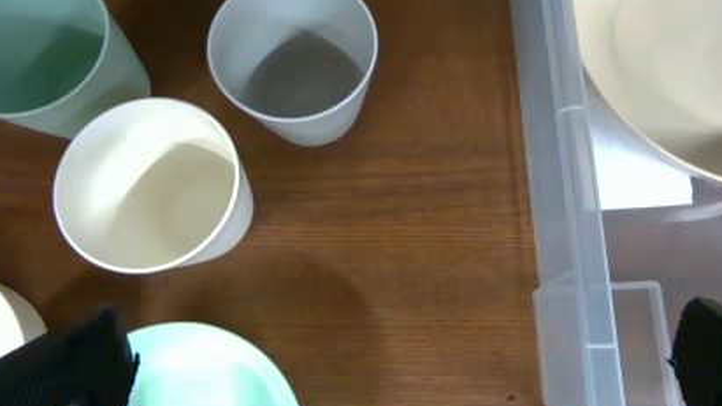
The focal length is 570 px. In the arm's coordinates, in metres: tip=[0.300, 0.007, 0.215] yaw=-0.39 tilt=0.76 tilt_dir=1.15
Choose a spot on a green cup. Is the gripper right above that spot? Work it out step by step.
Green cup: at (34, 60)
Going straight down, the gripper lands at: (394, 319)
Error right in the image ≈ -0.199 m
Error up in the image ≈ 0.132 m
Image right, in the arm's axes = (cos(yaw), sin(yaw)) = (cos(-0.39), sin(-0.39)) = (0.925, -0.380)
Image up, in the arm's axes = (-sin(yaw), cos(yaw)) = (0.380, 0.925)
Move = error right · image right + error up · image up = -0.199 · (0.925, -0.380) + 0.132 · (0.380, 0.925) = (-0.134, 0.198) m
New position = tip + move = (0.300, 0.007) + (-0.134, 0.198) = (0.166, 0.205) m
Length of the move = √((-0.134)² + 0.198²) = 0.239 m
Lined up (within 0.02 m)? 0.239 ≥ 0.02, so no
